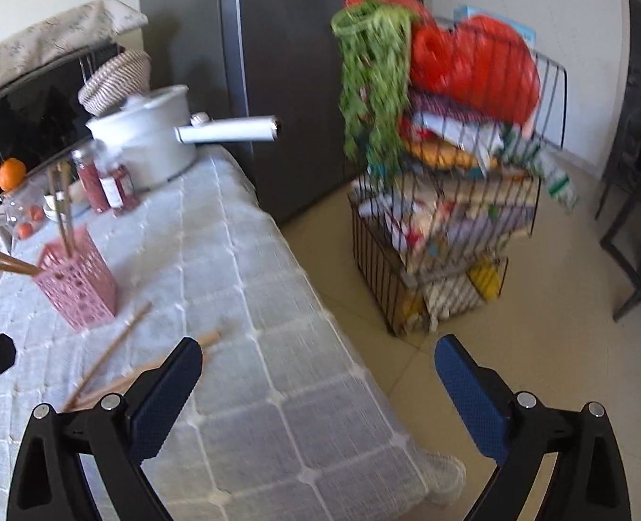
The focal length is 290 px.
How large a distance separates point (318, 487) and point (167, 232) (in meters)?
0.402

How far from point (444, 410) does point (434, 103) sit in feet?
1.827

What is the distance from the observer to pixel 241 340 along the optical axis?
265 millimetres

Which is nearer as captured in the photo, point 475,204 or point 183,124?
point 475,204

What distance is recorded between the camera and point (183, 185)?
51.6 centimetres

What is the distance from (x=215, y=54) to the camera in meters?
0.546

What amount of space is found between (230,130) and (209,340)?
1.261 ft

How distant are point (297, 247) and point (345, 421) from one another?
2.251 ft

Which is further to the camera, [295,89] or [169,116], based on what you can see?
[295,89]

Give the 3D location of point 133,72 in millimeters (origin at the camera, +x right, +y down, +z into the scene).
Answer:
(-376, -380, 398)

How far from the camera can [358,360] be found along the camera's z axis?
0.816 ft

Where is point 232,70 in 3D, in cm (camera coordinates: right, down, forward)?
(-20.7, -44.7, 54.9)

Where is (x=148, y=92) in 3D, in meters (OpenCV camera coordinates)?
(-0.382, -0.374, 0.480)

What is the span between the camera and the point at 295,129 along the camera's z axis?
0.756 metres

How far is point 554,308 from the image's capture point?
645 millimetres

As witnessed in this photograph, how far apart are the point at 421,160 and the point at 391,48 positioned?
14.8 centimetres

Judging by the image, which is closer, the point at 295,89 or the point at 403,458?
the point at 403,458

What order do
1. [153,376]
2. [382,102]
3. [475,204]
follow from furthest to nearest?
[475,204], [382,102], [153,376]

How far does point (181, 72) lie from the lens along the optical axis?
65.9cm

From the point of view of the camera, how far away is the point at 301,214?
0.984 meters

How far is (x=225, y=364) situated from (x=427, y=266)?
34.6 centimetres

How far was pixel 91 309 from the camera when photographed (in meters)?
0.260

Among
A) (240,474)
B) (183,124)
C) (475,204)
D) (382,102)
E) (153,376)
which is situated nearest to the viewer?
(153,376)
